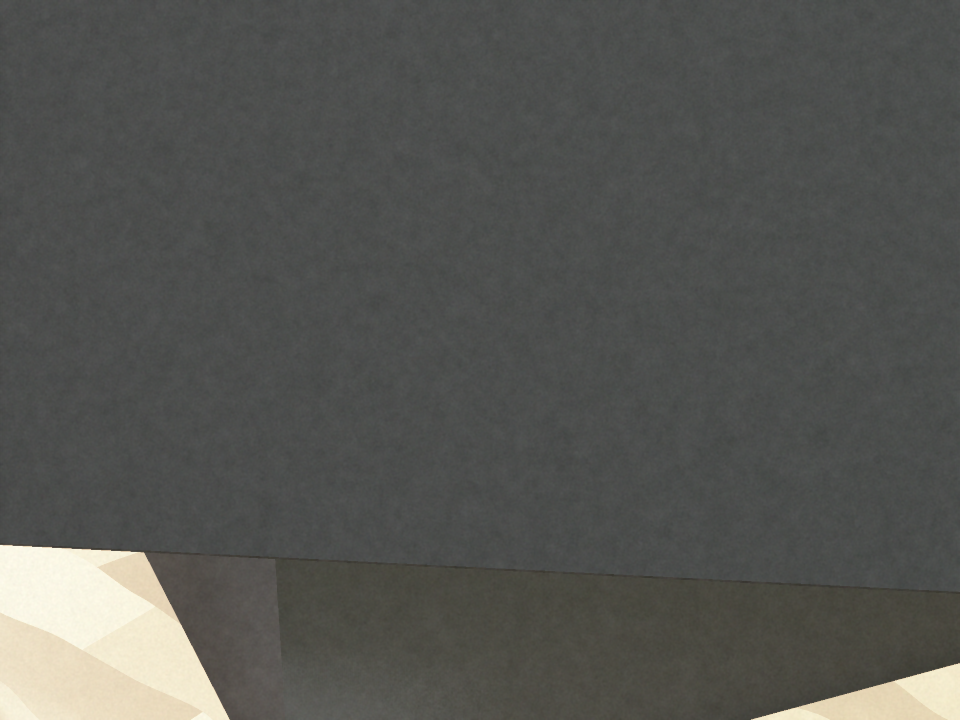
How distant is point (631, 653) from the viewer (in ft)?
1.419

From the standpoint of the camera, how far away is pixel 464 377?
0.283m

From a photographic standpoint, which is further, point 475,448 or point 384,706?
point 384,706

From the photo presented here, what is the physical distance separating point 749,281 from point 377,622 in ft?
0.499

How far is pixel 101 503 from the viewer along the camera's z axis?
0.975 feet

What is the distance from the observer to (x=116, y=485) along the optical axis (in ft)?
0.970

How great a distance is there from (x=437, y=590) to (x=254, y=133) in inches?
6.06

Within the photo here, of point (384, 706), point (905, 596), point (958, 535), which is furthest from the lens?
point (905, 596)

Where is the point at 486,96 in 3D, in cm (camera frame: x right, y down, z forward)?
(0.1, -2.9, 26.5)

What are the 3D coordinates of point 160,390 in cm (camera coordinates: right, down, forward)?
(-3.8, 0.4, 28.8)

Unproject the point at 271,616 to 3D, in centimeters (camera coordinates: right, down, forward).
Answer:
(-3.5, 4.3, 40.4)

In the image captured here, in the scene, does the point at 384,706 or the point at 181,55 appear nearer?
the point at 181,55

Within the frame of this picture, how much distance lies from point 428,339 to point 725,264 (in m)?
0.036

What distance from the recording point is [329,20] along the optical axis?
26.3 cm

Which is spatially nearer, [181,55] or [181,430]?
[181,55]

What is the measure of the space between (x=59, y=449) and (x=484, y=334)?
55 mm

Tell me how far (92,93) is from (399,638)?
0.535 feet

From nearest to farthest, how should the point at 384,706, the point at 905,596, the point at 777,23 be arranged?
the point at 777,23 → the point at 384,706 → the point at 905,596

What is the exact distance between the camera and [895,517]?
28.6 centimetres

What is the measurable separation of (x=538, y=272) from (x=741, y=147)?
28 millimetres

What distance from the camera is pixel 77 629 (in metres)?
0.479

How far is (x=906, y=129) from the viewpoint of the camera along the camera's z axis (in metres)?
0.262

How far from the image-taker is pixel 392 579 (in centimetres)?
40.4
